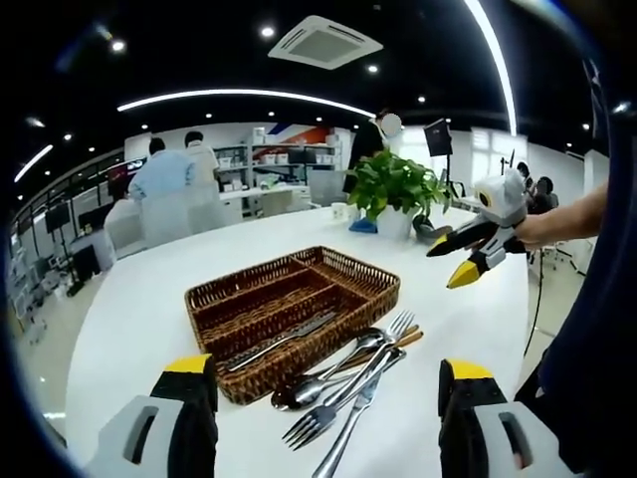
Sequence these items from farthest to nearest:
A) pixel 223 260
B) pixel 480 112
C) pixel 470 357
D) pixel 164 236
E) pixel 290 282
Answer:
pixel 480 112 > pixel 164 236 > pixel 223 260 > pixel 290 282 > pixel 470 357

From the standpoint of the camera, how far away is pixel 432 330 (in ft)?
1.04

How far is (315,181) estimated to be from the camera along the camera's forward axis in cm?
227.8

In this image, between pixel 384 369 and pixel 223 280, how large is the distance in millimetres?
345

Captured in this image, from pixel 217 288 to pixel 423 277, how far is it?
47.4cm

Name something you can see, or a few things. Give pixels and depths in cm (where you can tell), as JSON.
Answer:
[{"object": "white bench", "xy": [129, 299]}, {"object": "wicker cutlery tray", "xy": [293, 305], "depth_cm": 33.0}, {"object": "potted plant", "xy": [398, 191], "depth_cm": 65.5}]

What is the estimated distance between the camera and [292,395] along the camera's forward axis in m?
0.21

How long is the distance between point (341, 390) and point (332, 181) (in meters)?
2.30

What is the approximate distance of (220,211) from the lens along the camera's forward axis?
42.27 inches

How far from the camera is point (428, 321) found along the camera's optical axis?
1.117 ft

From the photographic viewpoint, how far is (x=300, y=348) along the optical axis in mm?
238

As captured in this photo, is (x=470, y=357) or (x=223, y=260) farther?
(x=223, y=260)

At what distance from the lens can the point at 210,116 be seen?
3307 mm

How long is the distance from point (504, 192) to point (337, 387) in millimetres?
344

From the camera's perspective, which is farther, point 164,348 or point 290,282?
point 290,282

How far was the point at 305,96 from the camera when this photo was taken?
3562mm

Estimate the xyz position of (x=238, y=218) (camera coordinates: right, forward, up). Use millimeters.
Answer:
(-1308, 2790, 535)

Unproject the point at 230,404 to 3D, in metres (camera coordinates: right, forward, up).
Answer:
(-0.123, 0.192, -0.185)
